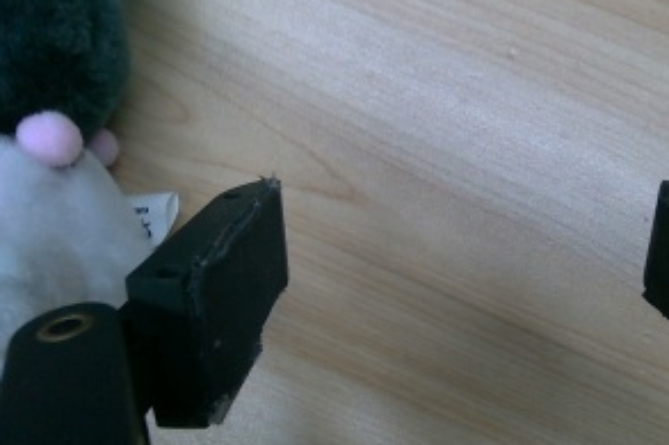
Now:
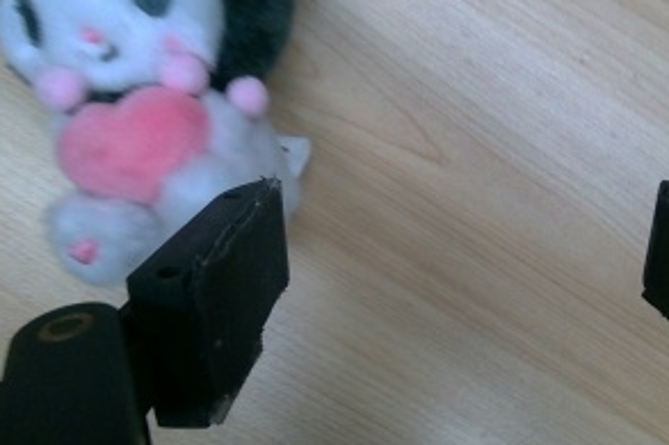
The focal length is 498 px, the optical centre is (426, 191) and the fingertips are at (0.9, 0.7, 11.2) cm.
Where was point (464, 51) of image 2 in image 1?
[365, 65]
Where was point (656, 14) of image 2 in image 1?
out of view
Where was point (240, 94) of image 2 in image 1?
[31, 133]
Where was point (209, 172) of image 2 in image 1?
out of view
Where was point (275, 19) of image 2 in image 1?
[76, 35]
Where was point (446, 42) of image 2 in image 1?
[341, 58]
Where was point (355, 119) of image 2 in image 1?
[239, 163]
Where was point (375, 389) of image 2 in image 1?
out of view
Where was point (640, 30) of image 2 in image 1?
[572, 13]
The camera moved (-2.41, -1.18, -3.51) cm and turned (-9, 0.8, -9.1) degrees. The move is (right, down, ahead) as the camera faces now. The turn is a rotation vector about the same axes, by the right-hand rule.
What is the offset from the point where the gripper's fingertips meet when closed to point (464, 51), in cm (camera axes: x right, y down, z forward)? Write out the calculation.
Same point in image 1: (365, 65)
Lens distortion: small
Corrected for the turn = (365, 65) rotated by (9, -0.8, 9.1) degrees = (383, -32)
Shift in y = -32 − 51 = -83 px
Pixels from centre = -32 − 191 = -223 px
Depth = (focal length × move down − pixels from centre × move ahead) ÷ shift = (498 × (-1.18) − (-223) × (-3.51)) ÷ (-83) = (-587.64 − 782.73) ÷ (-83) = -1370.37 ÷ (-83) = 16.5 cm
Right of the camera = (x − centre x) × depth ÷ focal length = (464 − 426) × 16.5 ÷ 498 = 1.3 cm
Down from the camera = (y − centre y) × depth ÷ focal length = (51 − 191) × 16.5 ÷ 498 = -4.6 cm
Offset = (right, down, depth) − fingertips = (1.3, -4.6, 16.5) − (0.9, 0.7, 11.2) = (0.4, -5.3, 5.3) cm
Is that point where the fingertips would close? no
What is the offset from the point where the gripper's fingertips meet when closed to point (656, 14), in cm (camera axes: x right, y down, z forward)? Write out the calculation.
Same point in image 1: out of view, so can't triangulate
Depth by eye ≈ 17.5 cm
Right of the camera = (x − centre x) × depth ÷ focal length = (656 − 426) × 17.5 ÷ 498 = 8.1 cm
Down from the camera = (y − centre y) × depth ÷ focal length = (14 − 191) × 17.5 ÷ 498 = -6.2 cm
Offset = (right, down, depth) − fingertips = (8.1, -6.2, 17.5) − (0.9, 0.7, 11.2) = (7.2, -6.9, 6.3) cm
Is that point where the fingertips would close? no
